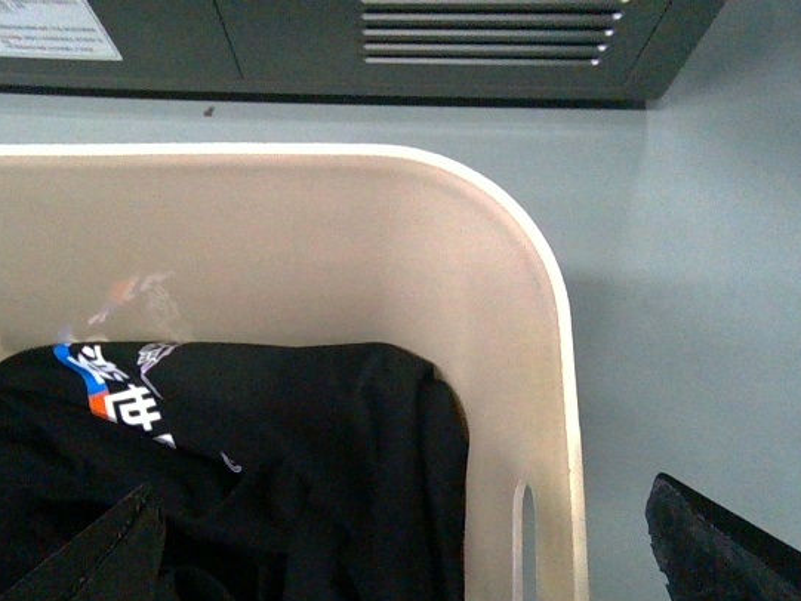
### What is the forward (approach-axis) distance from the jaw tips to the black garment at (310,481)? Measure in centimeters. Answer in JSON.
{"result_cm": 14.2}

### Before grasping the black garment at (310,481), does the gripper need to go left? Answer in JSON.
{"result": true}

